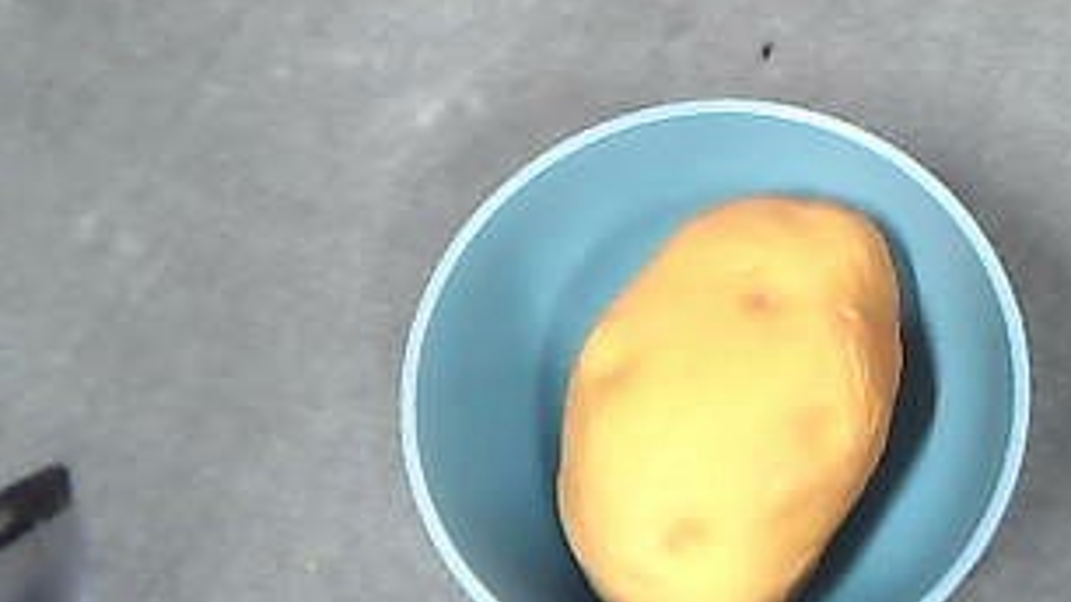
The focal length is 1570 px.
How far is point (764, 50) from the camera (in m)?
0.40
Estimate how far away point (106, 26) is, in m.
0.43
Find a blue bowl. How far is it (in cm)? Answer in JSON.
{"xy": [558, 243], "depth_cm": 34.3}
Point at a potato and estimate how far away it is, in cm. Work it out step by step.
Pixel: (736, 376)
Opposite edges: (597, 328), (862, 487)
Size in the image = √((862 − 597)² + (487 − 328)²) = 309 px
Actual size ≈ 6.0 cm
Distance = focal length × actual size ÷ size in the image = 1570 × 6.0 ÷ 309 = 30.5 cm
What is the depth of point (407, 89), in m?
0.41
